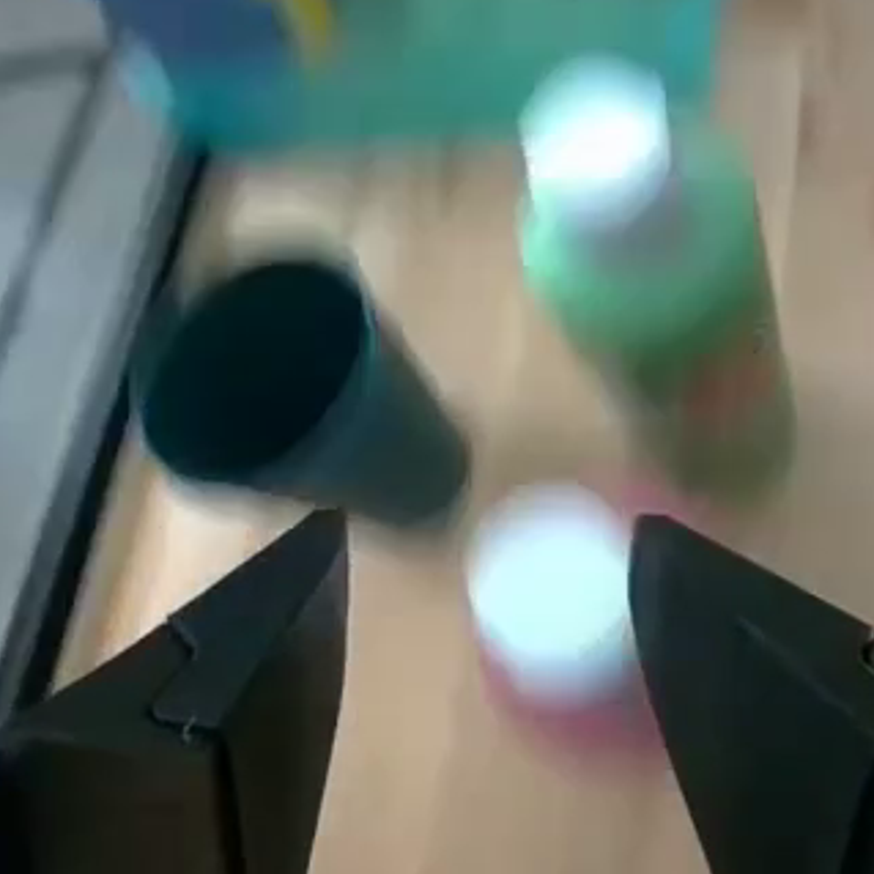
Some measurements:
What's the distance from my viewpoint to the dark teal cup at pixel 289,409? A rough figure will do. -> Maybe 32 centimetres.
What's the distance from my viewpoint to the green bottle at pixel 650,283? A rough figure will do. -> Maybe 17 centimetres.
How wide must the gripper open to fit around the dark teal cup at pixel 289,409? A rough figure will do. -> 10 centimetres, roughly.
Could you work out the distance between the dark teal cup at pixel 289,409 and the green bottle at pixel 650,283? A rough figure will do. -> I'd say 17 centimetres.
